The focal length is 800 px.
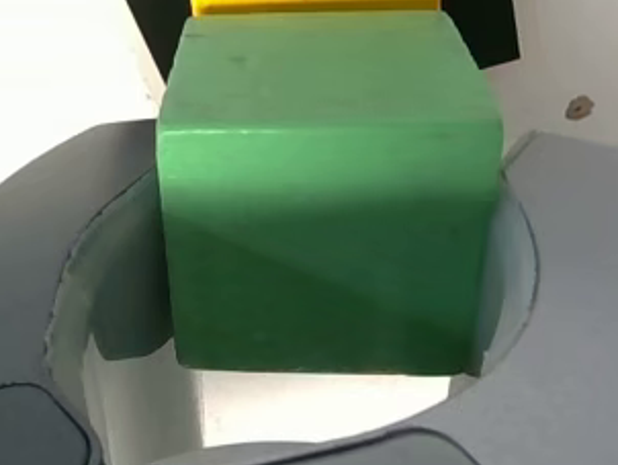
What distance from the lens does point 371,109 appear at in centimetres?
9.2

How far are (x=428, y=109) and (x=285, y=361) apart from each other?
0.120 ft

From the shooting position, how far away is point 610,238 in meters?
0.084

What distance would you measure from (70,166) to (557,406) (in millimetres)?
64

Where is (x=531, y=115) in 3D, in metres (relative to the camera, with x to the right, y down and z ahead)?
(0.064, -0.034, 0.245)

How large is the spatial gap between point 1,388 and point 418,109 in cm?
5.3

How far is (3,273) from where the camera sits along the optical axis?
8.4 cm

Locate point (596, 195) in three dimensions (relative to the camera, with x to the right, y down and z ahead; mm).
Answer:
(30, -4, 90)

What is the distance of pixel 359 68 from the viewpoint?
10.0 centimetres

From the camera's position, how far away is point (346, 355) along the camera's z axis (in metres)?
0.104

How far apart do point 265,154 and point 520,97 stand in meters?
0.166

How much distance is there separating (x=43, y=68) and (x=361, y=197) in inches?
6.33

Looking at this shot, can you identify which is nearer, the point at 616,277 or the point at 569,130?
the point at 616,277

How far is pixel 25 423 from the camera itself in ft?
0.227

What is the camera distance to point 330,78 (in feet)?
0.322

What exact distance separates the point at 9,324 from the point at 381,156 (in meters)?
0.044

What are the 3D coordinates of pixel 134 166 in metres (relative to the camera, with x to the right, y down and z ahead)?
(-0.022, -0.008, 0.100)

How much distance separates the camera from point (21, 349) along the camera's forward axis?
7.6 cm

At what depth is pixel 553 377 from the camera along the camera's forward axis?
0.070 meters

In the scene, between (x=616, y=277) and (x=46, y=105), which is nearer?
(x=616, y=277)
